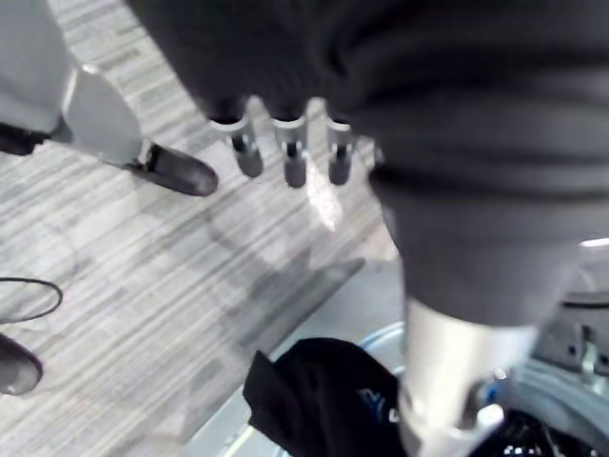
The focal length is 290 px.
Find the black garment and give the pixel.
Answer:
[324, 401]

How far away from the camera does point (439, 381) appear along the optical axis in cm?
6.6

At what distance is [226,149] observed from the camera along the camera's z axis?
1.833 ft

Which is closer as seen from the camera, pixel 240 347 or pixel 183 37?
pixel 183 37

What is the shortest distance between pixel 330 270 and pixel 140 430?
1.564 ft

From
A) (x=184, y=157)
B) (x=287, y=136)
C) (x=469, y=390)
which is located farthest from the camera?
(x=184, y=157)

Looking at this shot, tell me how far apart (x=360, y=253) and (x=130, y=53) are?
59.4 centimetres

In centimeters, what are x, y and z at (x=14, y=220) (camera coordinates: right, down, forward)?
(-45.3, -2.1, 43.3)

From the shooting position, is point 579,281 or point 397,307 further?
point 397,307

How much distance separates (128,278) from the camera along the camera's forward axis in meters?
0.499

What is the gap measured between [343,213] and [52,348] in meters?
0.589

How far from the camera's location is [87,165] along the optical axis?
1.532 feet

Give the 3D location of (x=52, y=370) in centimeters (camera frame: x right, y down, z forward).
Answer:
(-42.2, 22.2, 46.2)

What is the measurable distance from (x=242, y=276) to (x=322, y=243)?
194 millimetres

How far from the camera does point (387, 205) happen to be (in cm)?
6.0

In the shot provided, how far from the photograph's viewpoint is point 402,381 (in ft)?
0.259

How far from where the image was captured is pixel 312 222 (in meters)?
0.647

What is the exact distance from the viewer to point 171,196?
52.2 centimetres
